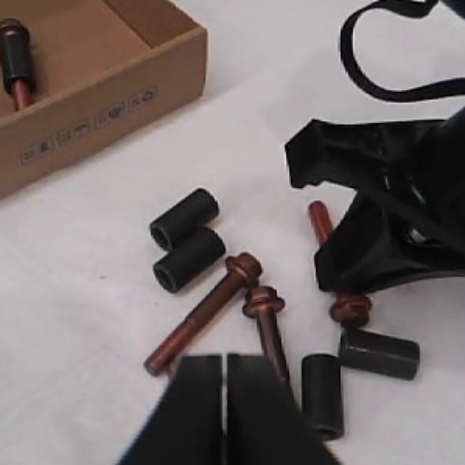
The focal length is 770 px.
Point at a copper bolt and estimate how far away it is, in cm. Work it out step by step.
Pixel: (243, 268)
Edge pixels: (145, 365), (255, 258)
Span in pixels = sqrt((255 - 145)^2 + (365 - 258)^2) = 153 px
True span: about 7.3 cm
Distance from the camera = focal length * true span / span in pixels = 770 * 7.3 / 153 = 36.7 cm
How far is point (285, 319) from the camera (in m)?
0.371
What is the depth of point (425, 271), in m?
0.315
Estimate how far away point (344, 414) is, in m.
0.344
